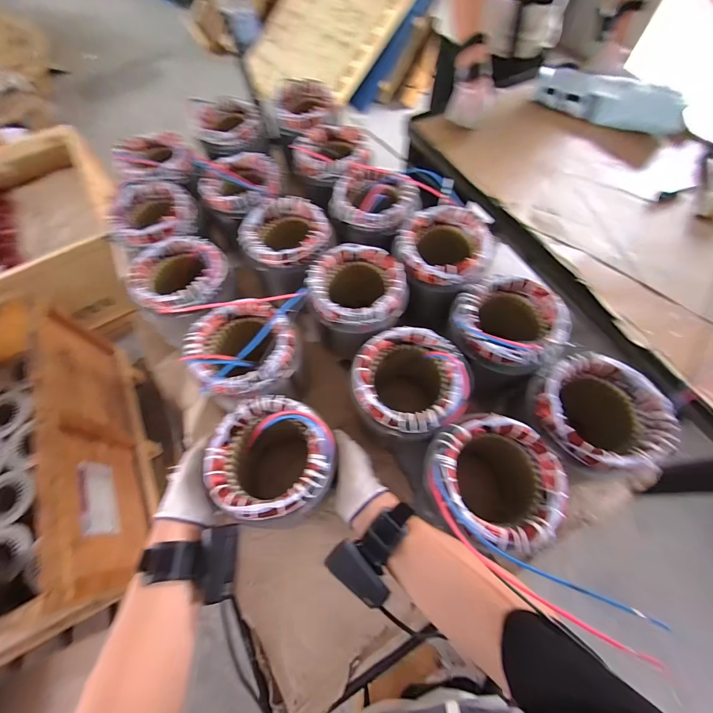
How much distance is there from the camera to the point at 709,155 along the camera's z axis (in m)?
0.817

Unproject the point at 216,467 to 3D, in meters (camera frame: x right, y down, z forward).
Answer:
(-0.167, 0.132, 0.384)

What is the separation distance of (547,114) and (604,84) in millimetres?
134

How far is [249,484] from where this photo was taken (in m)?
0.509

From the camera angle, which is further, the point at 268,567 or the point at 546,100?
the point at 546,100

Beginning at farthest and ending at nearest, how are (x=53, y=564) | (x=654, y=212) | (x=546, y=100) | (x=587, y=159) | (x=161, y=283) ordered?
(x=546, y=100) > (x=587, y=159) > (x=654, y=212) > (x=53, y=564) > (x=161, y=283)

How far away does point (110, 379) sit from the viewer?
4.182 feet

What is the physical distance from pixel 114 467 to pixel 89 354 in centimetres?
44.2

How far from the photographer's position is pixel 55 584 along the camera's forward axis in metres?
0.661

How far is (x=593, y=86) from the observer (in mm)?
876

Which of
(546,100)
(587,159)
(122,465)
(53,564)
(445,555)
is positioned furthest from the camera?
(122,465)

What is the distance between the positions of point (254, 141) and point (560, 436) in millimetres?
821

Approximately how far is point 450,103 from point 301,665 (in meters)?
1.234

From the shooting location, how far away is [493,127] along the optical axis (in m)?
0.929

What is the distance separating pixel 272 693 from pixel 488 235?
693mm

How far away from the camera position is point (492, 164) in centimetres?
87.6

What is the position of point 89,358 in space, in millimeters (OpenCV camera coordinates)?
(-991, 7, 1200)

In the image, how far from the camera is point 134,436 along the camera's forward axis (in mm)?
1188

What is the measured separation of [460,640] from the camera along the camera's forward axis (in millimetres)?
299

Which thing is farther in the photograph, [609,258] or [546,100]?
[546,100]

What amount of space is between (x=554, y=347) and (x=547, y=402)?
8.1 cm

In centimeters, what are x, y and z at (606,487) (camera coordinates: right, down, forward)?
(38.5, 20.1, 49.7)

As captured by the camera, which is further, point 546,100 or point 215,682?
point 215,682
